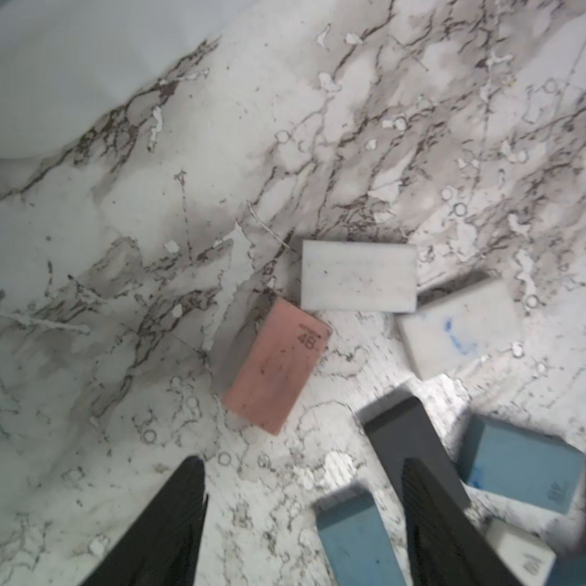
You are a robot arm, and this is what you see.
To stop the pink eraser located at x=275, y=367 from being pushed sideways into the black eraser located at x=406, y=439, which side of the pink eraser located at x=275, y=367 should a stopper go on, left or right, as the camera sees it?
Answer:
right
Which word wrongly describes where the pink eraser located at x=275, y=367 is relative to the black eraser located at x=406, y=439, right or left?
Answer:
right
